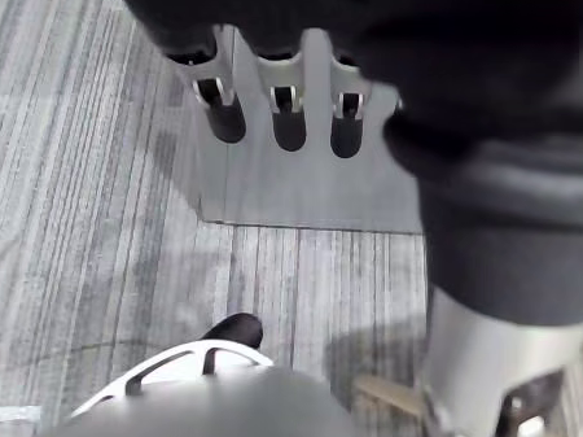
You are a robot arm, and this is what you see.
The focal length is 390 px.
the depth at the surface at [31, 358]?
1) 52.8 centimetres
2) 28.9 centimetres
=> 1
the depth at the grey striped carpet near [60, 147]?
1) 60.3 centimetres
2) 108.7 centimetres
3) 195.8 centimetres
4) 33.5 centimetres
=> 1
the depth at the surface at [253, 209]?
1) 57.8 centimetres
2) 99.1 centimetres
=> 1
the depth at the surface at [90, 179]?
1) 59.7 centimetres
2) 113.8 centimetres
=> 1
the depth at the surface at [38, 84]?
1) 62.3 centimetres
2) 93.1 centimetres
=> 1
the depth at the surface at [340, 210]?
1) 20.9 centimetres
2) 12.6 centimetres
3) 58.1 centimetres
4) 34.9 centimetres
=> 3
